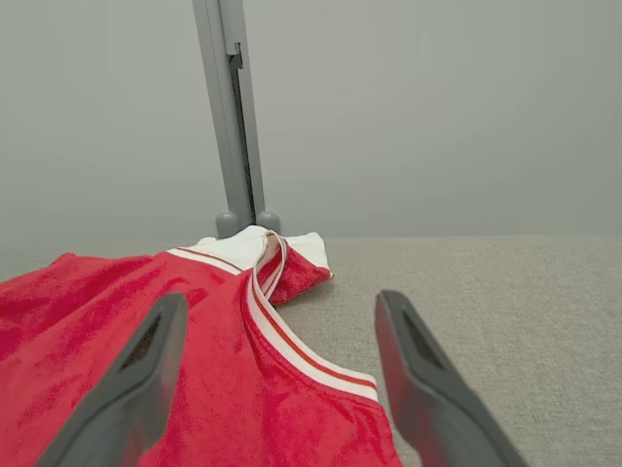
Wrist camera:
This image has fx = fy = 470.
<question>From the camera, how far is the point at [160, 122] (cm)? A rough figure will do. Just the number.</question>
<answer>73</answer>
<question>Identify whichever of the point at [82, 42] and the point at [311, 406] lies farther from the camera.</question>
<answer>point at [82, 42]</answer>
<question>Estimate how far from the lens the point at [284, 465] is. I need it in cm. A rough figure will do. Just the number.</question>
<answer>21</answer>
